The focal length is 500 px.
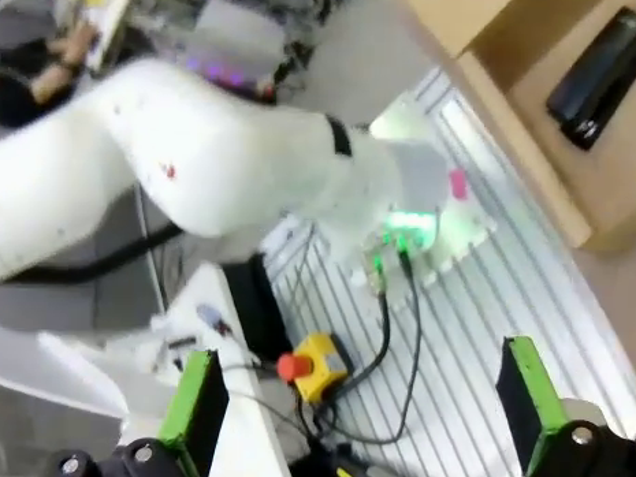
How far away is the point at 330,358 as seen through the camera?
0.71 m

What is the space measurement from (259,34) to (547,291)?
1871mm

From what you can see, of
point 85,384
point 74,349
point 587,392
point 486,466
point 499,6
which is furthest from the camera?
point 74,349

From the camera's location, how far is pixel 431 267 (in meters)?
0.63

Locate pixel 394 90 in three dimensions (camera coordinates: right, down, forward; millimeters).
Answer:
(256, -497, 1614)

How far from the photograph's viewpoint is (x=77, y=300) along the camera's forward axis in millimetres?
2814

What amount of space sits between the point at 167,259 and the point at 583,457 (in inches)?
122.66

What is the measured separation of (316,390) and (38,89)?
6.650 ft

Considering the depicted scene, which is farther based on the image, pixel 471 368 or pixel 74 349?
pixel 74 349

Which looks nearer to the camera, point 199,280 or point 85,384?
point 85,384

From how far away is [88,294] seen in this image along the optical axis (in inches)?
113.95

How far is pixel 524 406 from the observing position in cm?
10.9

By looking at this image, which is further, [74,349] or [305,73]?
[305,73]

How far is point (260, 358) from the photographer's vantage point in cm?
78.3

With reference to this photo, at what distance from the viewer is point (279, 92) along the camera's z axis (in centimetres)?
215.2

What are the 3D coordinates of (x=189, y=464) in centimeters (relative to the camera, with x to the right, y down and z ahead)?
(-3.0, 5.2, 10.3)

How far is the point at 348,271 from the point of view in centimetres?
72.0

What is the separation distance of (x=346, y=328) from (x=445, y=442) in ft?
0.74

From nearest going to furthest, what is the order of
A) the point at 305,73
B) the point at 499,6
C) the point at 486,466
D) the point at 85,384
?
the point at 499,6 → the point at 486,466 → the point at 85,384 → the point at 305,73

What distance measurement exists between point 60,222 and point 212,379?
312 millimetres

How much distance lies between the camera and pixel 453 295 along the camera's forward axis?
60.8 centimetres

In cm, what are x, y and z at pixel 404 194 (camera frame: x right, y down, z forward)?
(10.1, -5.1, 57.8)

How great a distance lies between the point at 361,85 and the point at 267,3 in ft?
2.06
